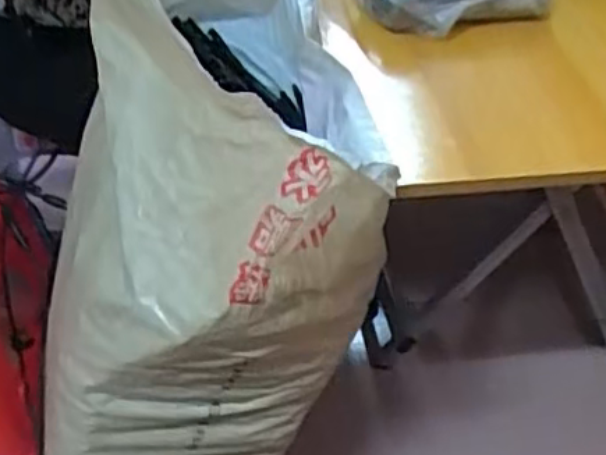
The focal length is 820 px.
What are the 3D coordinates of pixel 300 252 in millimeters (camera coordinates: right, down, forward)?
(-2, 18, 573)

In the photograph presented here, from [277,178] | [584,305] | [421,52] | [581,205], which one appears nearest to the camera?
[277,178]

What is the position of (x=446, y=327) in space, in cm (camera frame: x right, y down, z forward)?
(21.4, 15.0, 122.2)

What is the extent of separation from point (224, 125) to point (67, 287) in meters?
0.27

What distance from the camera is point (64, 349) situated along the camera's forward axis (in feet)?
2.36

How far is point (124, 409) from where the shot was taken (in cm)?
68.4

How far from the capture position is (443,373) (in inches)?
45.14

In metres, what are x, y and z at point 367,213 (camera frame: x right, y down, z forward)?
(0.048, -0.010, 0.618)

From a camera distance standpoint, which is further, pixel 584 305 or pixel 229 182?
pixel 584 305

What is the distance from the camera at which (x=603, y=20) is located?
0.96m

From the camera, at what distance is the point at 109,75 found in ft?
2.21

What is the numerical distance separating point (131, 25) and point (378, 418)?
704mm

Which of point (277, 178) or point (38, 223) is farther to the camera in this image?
point (38, 223)

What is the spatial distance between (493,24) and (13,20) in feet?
1.68

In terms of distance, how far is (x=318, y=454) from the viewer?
115.3cm

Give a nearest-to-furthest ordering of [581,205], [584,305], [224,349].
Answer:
[224,349] < [581,205] < [584,305]

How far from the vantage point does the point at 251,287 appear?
567mm

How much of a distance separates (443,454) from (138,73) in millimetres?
709

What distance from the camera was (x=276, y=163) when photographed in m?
0.54

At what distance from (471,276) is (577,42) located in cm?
35.4

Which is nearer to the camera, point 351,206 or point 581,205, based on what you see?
point 351,206

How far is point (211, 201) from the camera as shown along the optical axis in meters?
0.59

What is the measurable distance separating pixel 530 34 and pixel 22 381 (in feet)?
2.33
